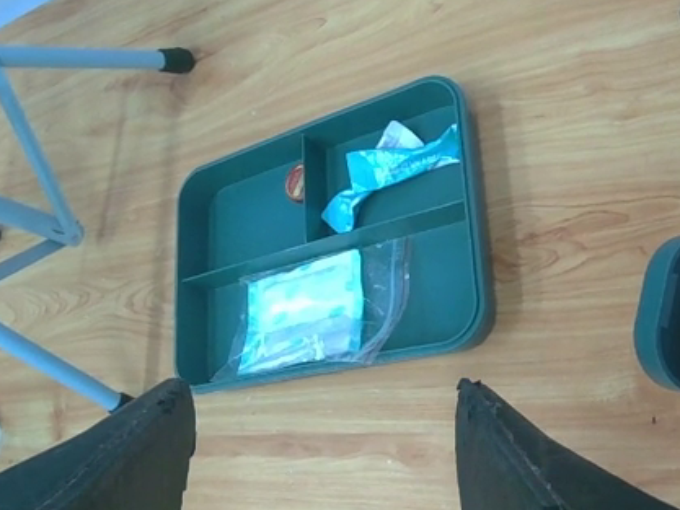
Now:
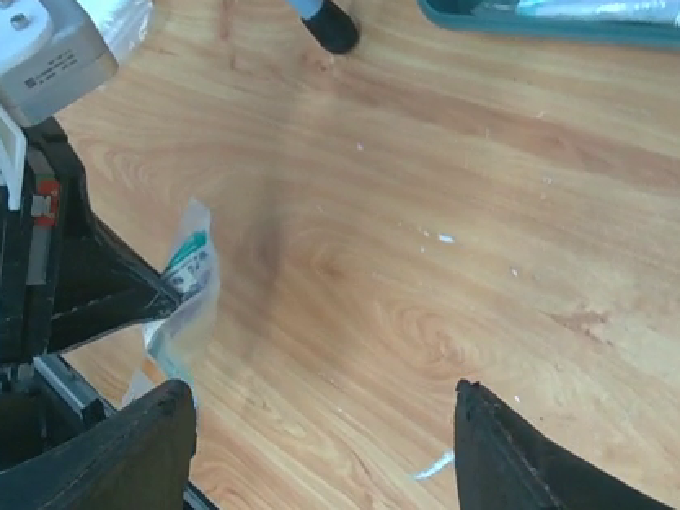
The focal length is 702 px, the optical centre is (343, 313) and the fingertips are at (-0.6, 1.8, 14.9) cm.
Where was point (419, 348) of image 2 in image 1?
out of view
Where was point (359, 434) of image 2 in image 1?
out of view
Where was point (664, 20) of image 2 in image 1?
[313, 358]
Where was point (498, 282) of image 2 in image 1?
out of view
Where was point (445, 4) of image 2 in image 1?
[199, 379]
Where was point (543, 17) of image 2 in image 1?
[253, 372]
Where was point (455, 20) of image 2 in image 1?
[202, 387]
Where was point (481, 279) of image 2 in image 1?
out of view
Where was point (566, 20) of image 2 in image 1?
[265, 371]
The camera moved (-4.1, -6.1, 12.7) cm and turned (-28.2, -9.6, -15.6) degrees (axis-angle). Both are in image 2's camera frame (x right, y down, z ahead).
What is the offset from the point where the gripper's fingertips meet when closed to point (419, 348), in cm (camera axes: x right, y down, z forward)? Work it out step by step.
Same point in image 1: out of view, so can't triangulate
Depth ~ 33.1 cm
Right of the camera = (x - centre x) * depth / focal length = (419 - 343) * 33.1 / 702 = 3.6 cm
Down from the camera = (y - centre y) * depth / focal length = (348 - 313) * 33.1 / 702 = 1.7 cm
Offset = (right, down, depth) - fingertips = (3.6, 1.7, 33.1) - (-0.6, 1.8, 14.9) = (4.2, -0.1, 18.2) cm
Between the fingers? no
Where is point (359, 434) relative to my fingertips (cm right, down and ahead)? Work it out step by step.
Same point in image 1: out of view, so can't triangulate
Depth ~ 35.8 cm
Right of the camera = (x - centre x) * depth / focal length = (359 - 343) * 35.8 / 702 = 0.8 cm
Down from the camera = (y - centre y) * depth / focal length = (434 - 313) * 35.8 / 702 = 6.2 cm
Offset = (right, down, depth) - fingertips = (0.8, 6.2, 35.8) - (-0.6, 1.8, 14.9) = (1.4, 4.4, 20.9) cm
Between the fingers? no
